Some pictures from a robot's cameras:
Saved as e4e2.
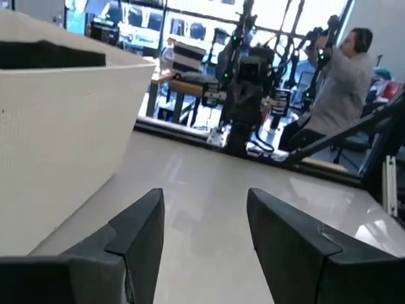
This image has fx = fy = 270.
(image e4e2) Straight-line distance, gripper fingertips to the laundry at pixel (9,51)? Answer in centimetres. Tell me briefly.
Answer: 41.1 cm.
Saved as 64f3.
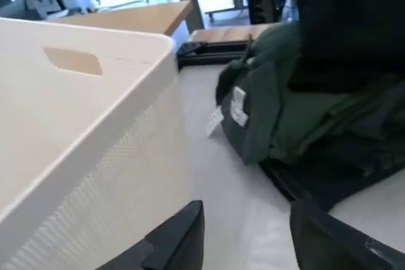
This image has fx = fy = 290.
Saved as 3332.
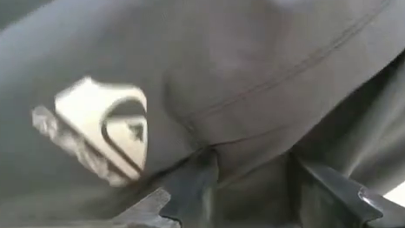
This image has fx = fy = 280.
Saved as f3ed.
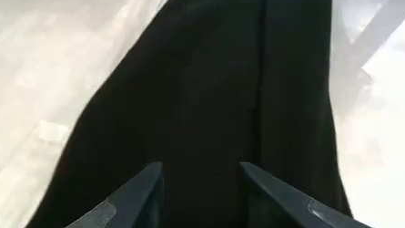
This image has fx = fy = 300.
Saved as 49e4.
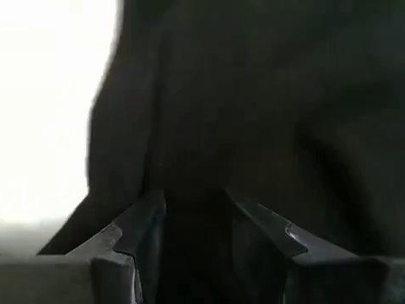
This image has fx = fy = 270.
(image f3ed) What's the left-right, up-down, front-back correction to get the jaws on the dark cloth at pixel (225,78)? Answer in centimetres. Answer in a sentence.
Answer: The move is 2.7 cm to the right, 1.5 cm up and 11.3 cm forward.
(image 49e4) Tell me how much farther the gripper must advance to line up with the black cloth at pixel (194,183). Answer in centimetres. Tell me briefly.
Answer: 0.6 cm or so.
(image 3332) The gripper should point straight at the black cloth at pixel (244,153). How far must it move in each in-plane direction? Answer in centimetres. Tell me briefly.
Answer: 0.4 cm to the left and 1.0 cm up, roughly.
